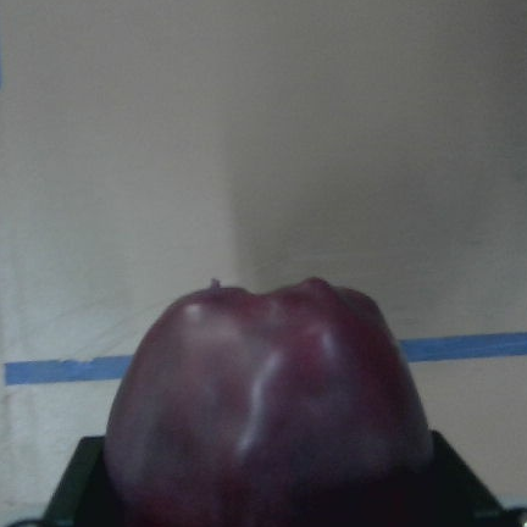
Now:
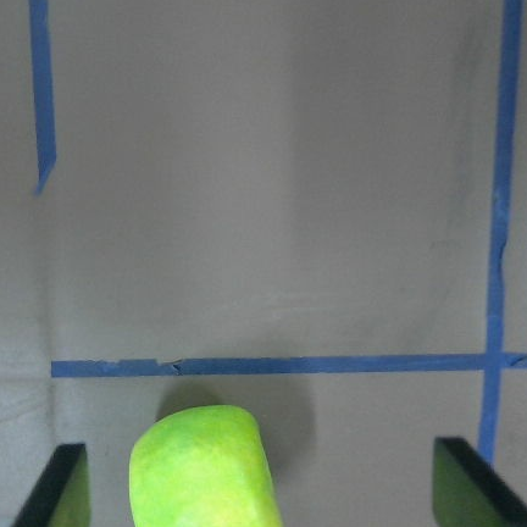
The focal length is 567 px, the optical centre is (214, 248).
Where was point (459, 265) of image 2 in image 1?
out of view
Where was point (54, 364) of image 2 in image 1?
[8, 366]
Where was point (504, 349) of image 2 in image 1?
out of view
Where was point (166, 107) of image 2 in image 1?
[137, 8]
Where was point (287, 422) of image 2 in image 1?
hidden
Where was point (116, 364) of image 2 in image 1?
[91, 363]
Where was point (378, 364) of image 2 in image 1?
[446, 348]
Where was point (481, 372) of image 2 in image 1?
out of view
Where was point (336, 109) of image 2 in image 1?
out of view
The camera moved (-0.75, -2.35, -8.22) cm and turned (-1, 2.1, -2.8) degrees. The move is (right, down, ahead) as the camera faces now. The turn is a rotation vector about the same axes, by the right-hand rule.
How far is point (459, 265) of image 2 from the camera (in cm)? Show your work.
Same point in image 1: out of view, so can't triangulate
Depth ≈ 31.1 cm
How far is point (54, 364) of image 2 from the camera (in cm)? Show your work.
Same point in image 1: (8, 366)
Lens distortion: small
With the camera's turn undone = (8, 366) rotated by (1, -2.1, 2.8) degrees = (-20, 347)
Parallax in x = -20 − 54 = -74 px
Pixels from centre = -20 − 214 = -234 px
Depth = (focal length × move right − pixels from centre × move ahead) ÷ parallax = (567 × (-0.75) − (-234) × (-8.22)) ÷ (-74) = (-425.25 − 1923.48) ÷ (-74) = -2348.73 ÷ (-74) = 31.7 cm
